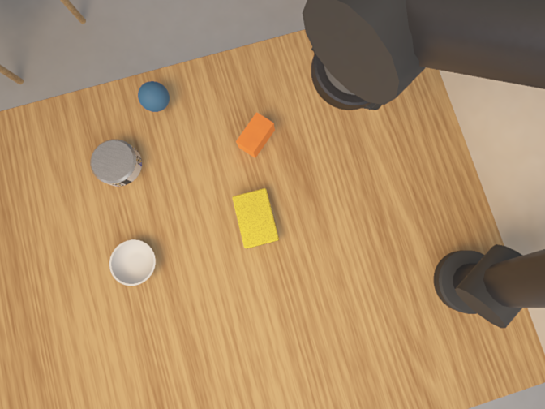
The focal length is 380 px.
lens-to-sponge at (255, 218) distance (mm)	706
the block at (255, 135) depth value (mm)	714
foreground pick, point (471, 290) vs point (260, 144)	point (471, 290)
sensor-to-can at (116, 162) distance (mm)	727
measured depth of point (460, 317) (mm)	684
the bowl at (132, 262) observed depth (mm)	730
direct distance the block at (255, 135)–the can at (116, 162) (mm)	262
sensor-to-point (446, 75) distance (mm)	731
